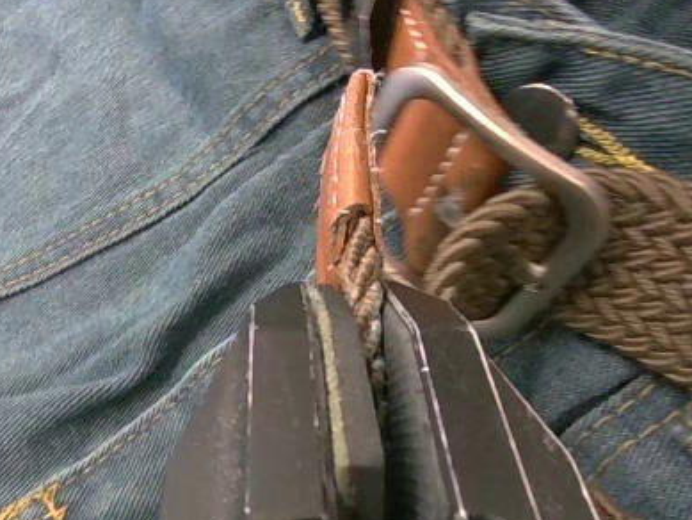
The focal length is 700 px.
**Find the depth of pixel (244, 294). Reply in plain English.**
Maybe 15.8 centimeters.

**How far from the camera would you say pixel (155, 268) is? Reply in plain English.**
Approximately 17.8 centimeters.

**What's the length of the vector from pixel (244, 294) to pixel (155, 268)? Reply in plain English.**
Straight line: 3.3 centimeters.

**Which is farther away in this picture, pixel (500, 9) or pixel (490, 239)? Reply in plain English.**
I'd go with pixel (500, 9).

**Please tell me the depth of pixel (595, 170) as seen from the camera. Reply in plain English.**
Looks like 11.4 centimeters.

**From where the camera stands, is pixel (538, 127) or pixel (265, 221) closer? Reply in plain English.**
It's pixel (538, 127).

